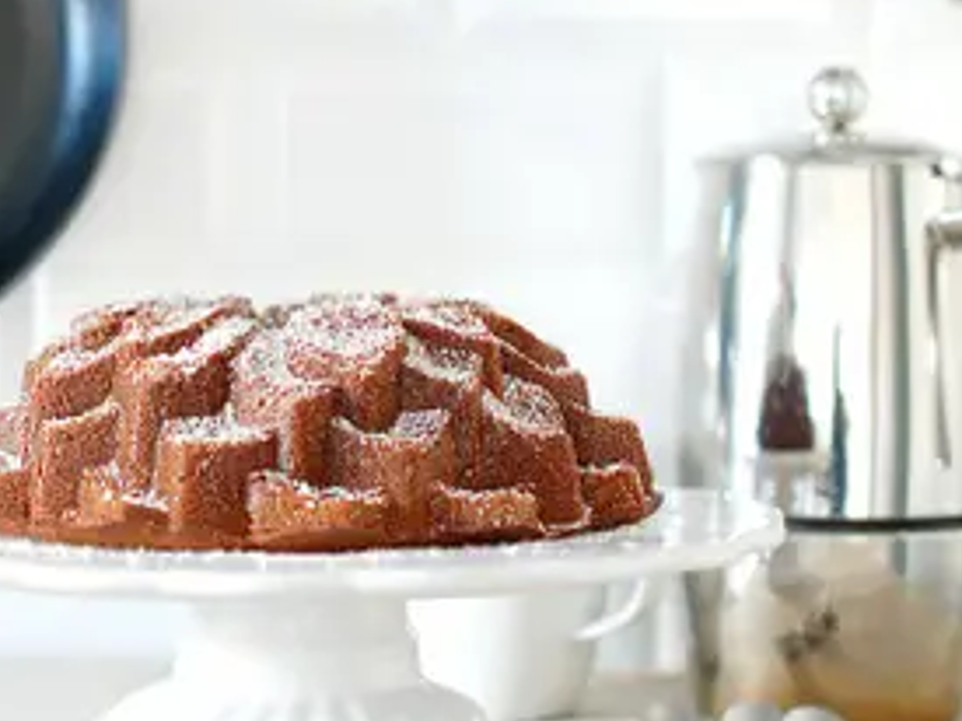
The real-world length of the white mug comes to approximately 0.09 m.
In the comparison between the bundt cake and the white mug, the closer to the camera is the bundt cake.
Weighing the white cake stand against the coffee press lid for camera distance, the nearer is the white cake stand.
